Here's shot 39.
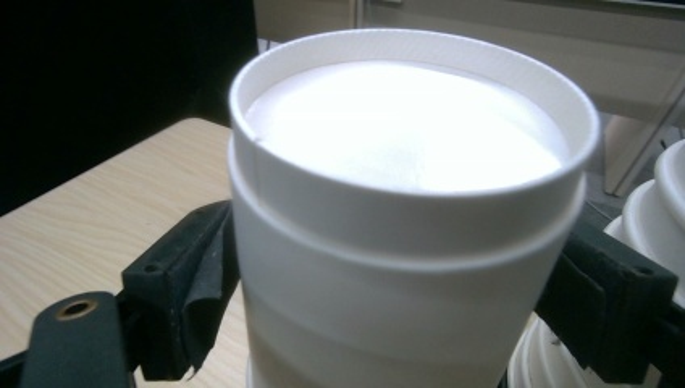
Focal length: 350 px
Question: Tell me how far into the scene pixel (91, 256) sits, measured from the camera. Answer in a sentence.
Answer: It's 0.358 m away.

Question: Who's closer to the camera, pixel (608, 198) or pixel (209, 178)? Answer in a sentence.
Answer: Pixel (209, 178) is closer.

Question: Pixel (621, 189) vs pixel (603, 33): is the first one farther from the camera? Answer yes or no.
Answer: Yes

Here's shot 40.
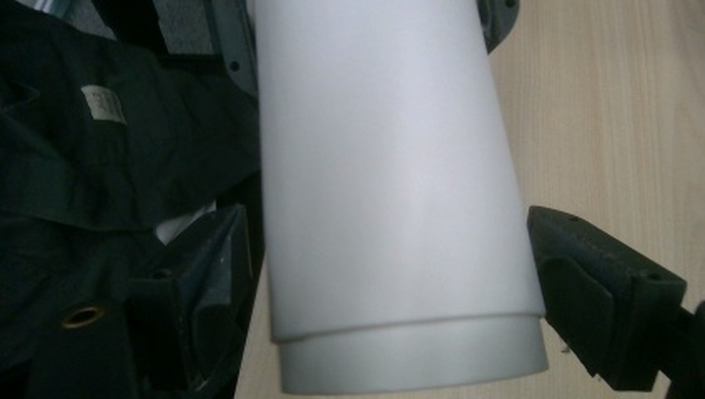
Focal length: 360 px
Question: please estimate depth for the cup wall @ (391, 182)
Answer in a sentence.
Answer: Its depth is about 0.069 m.

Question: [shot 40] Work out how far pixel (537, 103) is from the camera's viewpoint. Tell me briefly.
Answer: Maybe 0.222 m.

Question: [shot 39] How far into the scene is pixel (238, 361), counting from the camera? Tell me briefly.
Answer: 0.279 m or so.

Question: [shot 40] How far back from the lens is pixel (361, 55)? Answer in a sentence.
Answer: It's roughly 0.076 m from the lens.

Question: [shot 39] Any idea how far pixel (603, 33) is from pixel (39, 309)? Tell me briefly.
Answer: About 1.555 m, straight-line.

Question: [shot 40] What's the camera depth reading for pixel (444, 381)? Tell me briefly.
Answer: About 0.060 m from the camera.

